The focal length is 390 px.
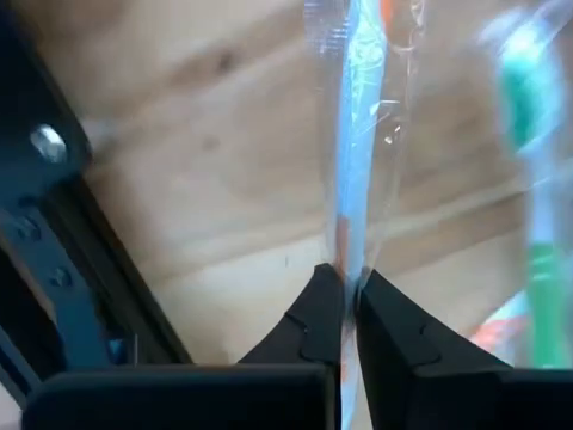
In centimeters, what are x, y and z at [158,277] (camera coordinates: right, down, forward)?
(-5.4, 2.7, 16.7)

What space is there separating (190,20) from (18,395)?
175 millimetres

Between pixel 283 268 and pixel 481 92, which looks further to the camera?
pixel 283 268

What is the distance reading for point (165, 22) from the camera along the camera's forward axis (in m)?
0.132

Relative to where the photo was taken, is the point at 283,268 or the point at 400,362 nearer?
the point at 400,362

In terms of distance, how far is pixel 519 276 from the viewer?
0.140 metres

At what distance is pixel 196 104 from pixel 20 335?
123mm

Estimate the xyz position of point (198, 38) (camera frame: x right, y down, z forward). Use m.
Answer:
(-0.030, -0.060, 0.133)

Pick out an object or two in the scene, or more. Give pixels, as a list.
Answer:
- wrapped toothbrush [349,239]

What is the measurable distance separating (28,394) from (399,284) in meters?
0.168

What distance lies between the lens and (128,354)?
0.150m

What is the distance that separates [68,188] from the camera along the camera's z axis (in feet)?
0.489

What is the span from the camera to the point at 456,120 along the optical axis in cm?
12.7

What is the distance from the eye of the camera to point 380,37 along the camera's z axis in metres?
0.123

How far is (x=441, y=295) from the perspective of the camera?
148mm

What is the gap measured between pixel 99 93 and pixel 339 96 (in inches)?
3.42

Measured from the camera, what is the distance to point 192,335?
0.174 metres
